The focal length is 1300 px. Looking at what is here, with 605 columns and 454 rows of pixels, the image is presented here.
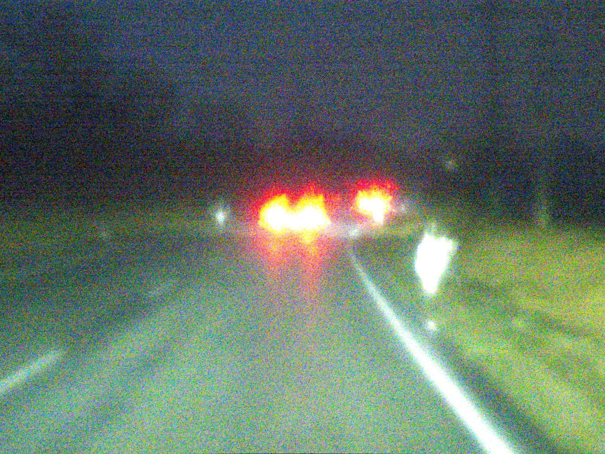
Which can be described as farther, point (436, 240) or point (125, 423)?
point (436, 240)

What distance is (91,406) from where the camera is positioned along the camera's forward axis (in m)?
9.83

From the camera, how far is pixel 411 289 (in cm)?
2216

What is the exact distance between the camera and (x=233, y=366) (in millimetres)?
12076

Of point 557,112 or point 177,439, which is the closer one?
point 177,439

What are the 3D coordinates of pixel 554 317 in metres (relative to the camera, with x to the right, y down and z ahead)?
(3.65, 1.31, 18.85)

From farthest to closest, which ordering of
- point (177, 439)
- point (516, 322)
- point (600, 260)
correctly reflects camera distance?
point (600, 260) → point (516, 322) → point (177, 439)

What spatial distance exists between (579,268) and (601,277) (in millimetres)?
1862

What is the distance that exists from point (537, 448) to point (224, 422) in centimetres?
219

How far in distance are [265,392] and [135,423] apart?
1767 mm

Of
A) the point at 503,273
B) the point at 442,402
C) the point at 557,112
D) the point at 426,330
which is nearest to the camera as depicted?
the point at 442,402

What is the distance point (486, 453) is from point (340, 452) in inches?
36.8

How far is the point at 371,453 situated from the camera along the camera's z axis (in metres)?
8.05

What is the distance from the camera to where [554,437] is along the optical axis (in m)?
8.69

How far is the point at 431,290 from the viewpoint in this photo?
2184 centimetres

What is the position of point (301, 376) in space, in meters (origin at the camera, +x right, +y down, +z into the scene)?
(-0.01, 1.33, 11.63)

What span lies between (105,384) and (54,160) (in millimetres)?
46590

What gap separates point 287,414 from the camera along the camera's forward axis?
379 inches

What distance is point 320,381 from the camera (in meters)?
11.4

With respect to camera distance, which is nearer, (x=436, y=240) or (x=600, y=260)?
(x=436, y=240)

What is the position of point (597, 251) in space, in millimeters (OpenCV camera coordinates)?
(5520, 444, 24287)

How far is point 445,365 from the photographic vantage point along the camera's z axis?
12.1m

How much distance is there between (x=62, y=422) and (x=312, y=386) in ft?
8.97
